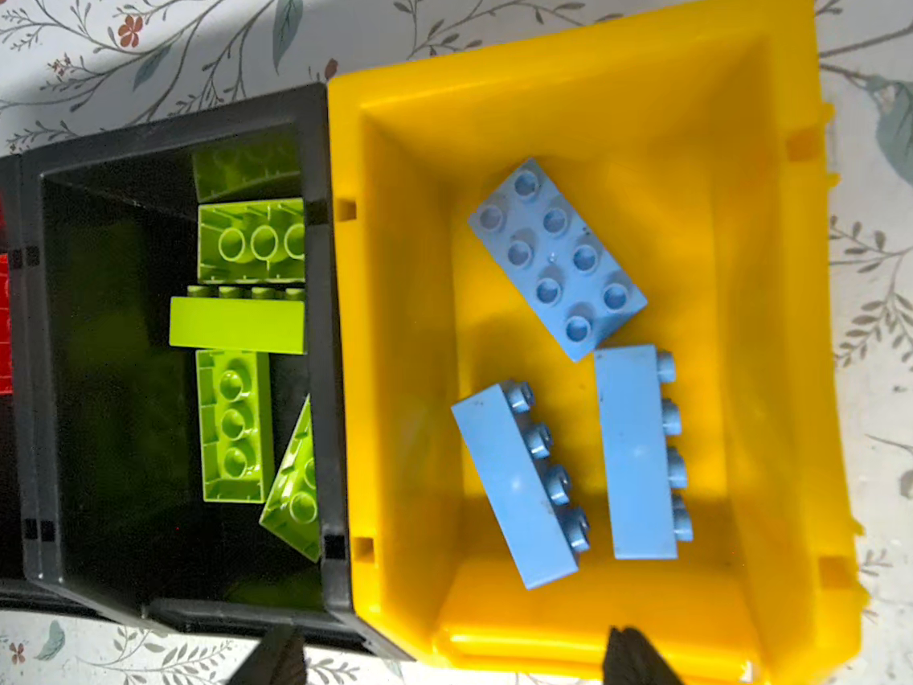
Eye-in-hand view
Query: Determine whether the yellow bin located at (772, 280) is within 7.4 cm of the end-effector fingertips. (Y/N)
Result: N
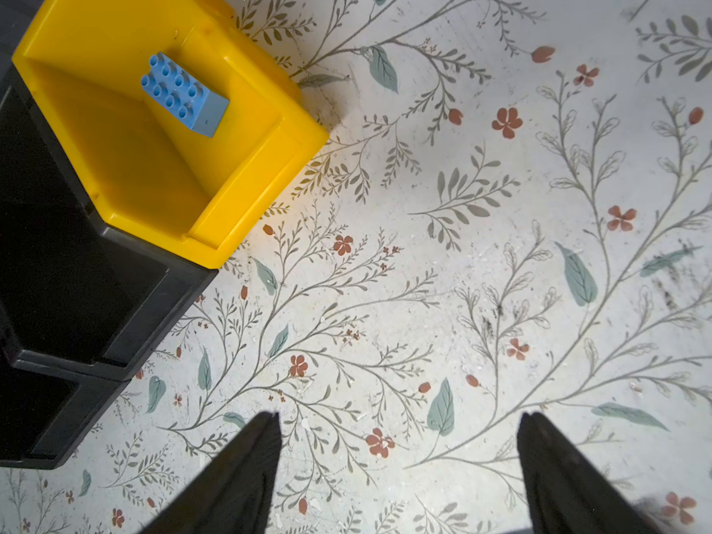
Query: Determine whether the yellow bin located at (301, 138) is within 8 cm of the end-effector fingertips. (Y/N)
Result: N
